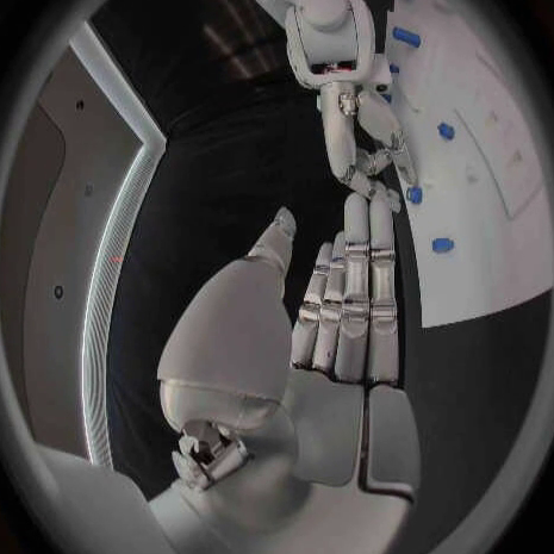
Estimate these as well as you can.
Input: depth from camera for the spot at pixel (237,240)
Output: 79.0 cm.
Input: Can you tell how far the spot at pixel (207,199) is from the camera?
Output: 92.1 cm.
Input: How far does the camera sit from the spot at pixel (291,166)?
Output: 84.2 cm.
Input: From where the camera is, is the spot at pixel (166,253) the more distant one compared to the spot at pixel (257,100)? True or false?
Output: False.
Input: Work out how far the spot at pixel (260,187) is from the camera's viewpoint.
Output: 84.7 cm.
